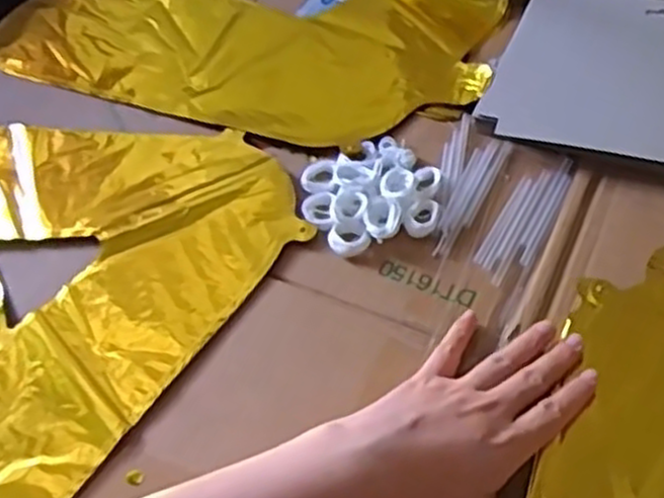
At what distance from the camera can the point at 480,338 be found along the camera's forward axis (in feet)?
1.54

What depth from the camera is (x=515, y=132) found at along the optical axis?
0.56 metres

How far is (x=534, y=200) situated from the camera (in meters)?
0.53

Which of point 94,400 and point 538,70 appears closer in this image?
point 94,400

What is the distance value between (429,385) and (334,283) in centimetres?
10.5

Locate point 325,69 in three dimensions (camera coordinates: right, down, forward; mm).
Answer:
(-4, -136, 617)

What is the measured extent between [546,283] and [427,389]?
0.12 m

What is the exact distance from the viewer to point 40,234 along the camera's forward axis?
0.55 metres

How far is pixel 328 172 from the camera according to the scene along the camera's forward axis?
1.812ft

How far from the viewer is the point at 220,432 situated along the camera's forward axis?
0.46 metres

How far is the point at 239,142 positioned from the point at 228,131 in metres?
0.01

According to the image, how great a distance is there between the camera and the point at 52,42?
0.69 meters

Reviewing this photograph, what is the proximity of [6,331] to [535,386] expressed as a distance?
0.32 meters

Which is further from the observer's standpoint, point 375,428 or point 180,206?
point 180,206

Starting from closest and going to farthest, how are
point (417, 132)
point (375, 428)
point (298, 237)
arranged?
1. point (375, 428)
2. point (298, 237)
3. point (417, 132)

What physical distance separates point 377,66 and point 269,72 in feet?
0.27

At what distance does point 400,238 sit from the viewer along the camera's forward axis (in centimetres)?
51.6

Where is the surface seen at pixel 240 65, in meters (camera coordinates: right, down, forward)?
(-0.069, -0.142, 0.637)

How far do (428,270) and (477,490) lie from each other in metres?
0.16

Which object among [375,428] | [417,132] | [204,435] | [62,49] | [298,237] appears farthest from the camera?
[62,49]

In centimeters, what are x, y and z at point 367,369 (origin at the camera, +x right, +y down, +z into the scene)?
(2.2, 7.2, 47.1)

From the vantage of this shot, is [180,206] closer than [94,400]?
No

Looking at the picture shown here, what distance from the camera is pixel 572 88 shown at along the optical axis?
575mm
